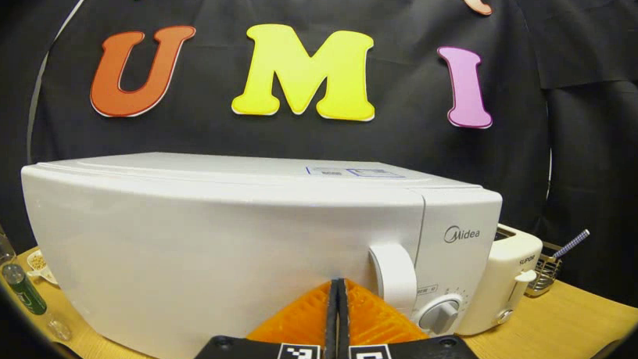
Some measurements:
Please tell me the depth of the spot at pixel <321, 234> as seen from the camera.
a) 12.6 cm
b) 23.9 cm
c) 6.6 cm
a)
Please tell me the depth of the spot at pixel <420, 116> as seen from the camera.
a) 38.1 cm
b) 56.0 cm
b)
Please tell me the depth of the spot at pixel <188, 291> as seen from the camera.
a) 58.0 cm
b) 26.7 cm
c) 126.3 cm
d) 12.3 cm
d)
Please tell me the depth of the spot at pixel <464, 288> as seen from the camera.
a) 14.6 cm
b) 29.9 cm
a)
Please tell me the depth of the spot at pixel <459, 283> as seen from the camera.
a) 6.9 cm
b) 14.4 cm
b)
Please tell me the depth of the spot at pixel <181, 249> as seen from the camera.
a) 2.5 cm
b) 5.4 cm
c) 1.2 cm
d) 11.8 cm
d)
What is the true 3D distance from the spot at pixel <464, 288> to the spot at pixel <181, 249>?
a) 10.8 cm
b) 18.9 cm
b)
